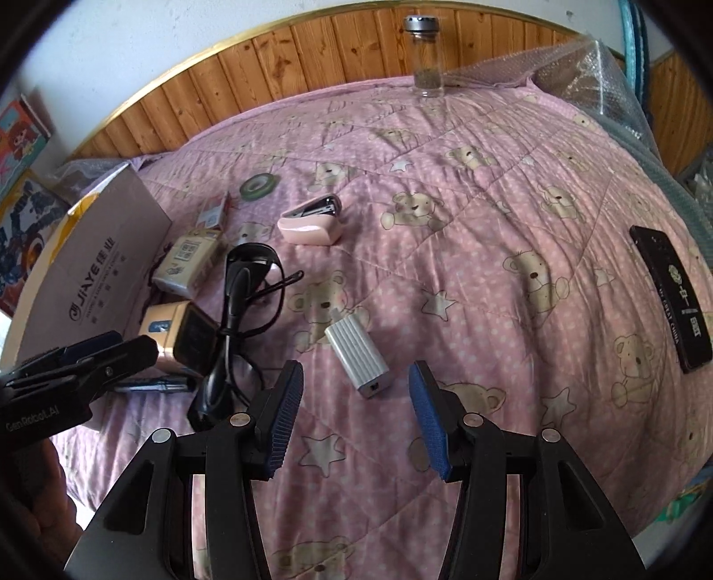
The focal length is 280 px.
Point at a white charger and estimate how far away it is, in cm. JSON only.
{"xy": [357, 353], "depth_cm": 15.1}
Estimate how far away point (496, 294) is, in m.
0.179
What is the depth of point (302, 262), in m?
0.234
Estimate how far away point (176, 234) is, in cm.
31.5
